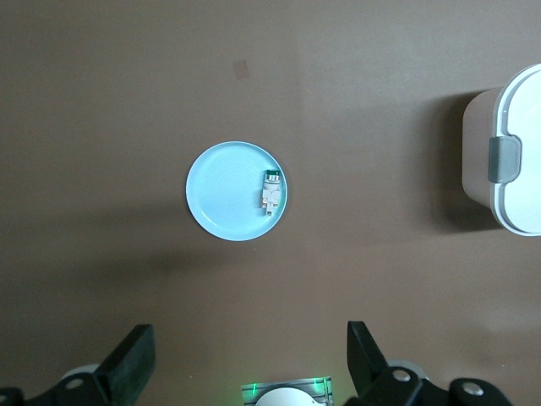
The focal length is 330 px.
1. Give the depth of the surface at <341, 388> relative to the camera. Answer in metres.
about 0.715 m
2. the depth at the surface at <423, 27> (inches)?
about 21.6 in
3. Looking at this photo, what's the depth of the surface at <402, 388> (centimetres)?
about 9.8 cm
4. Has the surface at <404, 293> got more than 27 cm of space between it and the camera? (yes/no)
yes
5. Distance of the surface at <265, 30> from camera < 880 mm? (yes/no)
yes
